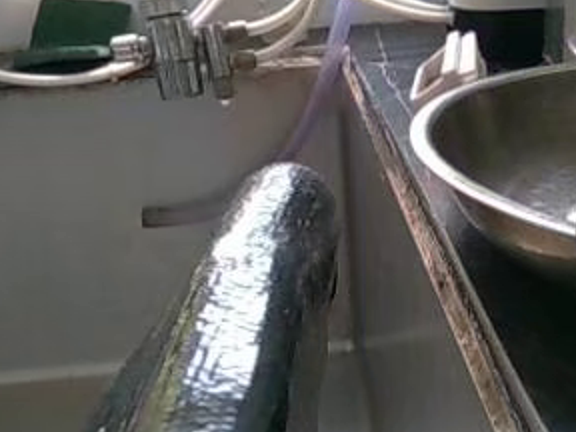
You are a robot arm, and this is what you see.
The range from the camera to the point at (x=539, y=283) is 21 centimetres.
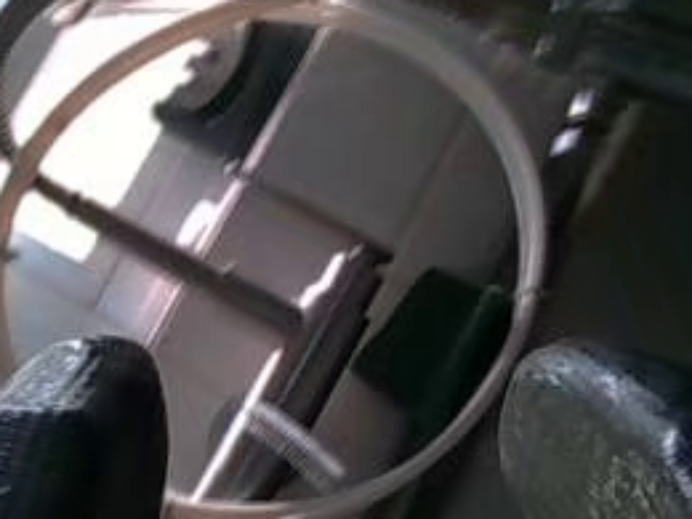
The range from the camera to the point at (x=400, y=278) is 51 centimetres.
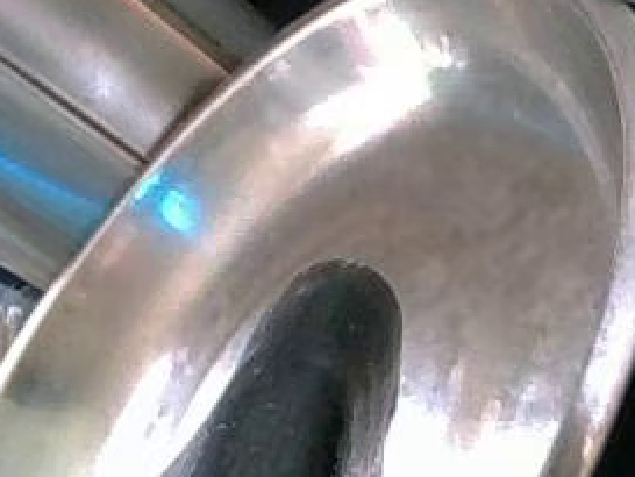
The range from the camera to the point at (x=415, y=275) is 19 centimetres.
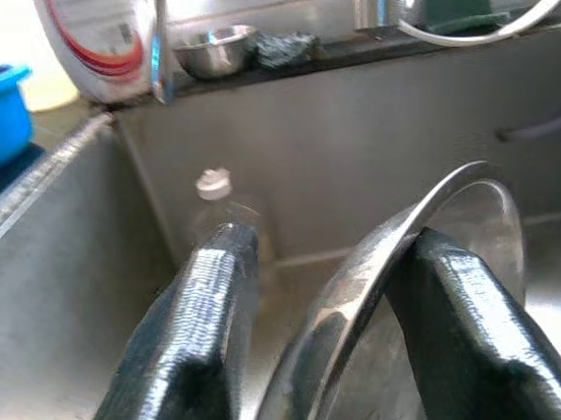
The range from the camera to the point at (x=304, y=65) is 38 centimetres.
